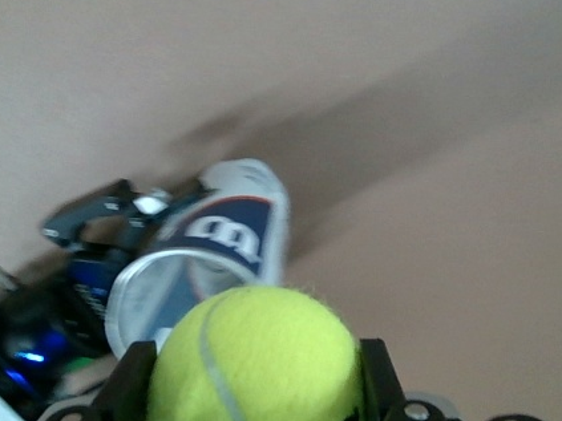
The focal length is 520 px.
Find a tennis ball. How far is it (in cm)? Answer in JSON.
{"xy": [251, 391], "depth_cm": 11.7}
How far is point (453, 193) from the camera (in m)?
0.424
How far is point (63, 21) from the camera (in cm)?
39.7
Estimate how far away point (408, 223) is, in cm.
43.6
